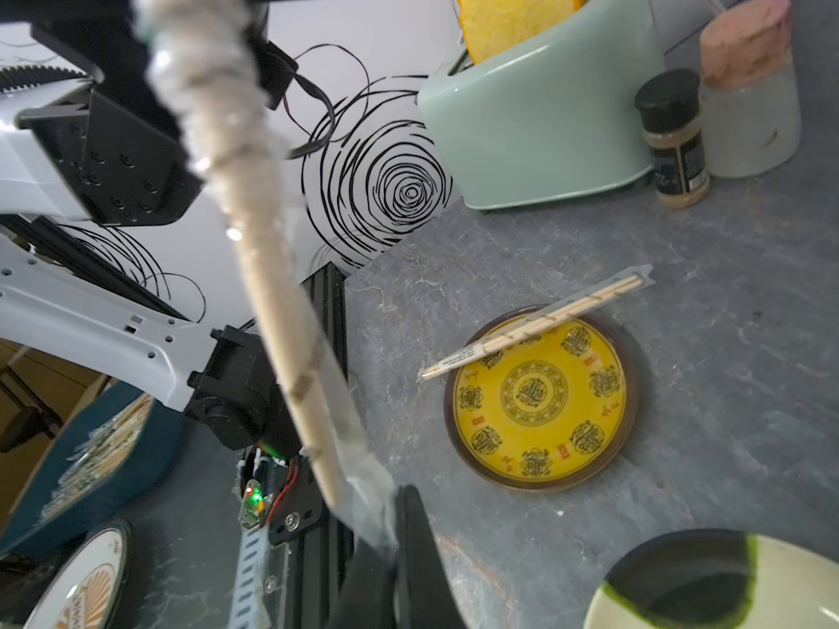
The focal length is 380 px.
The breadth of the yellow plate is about 139 millimetres.
